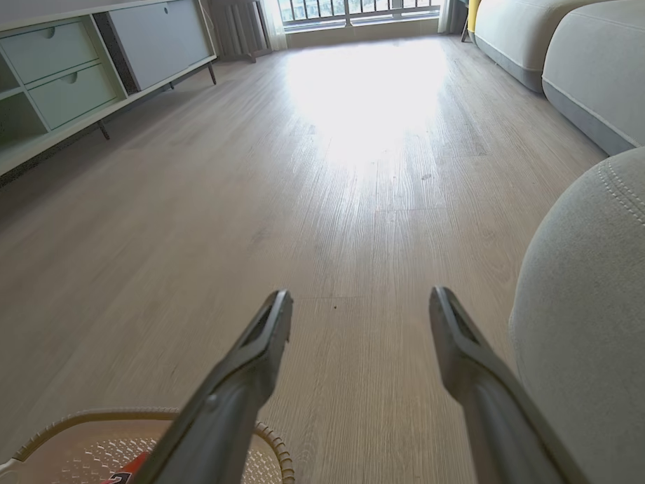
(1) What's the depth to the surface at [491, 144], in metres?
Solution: 1.073
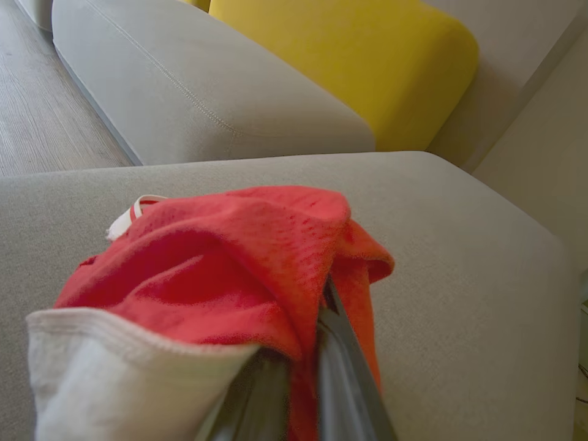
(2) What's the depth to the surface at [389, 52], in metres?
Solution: 0.798
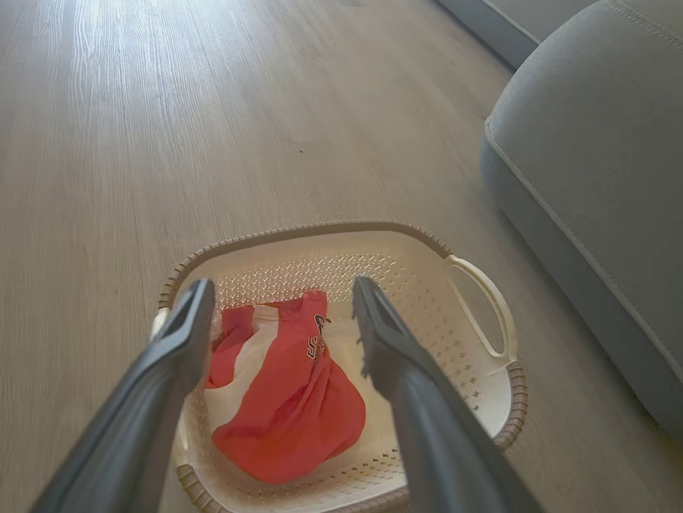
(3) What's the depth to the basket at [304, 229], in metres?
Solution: 0.349
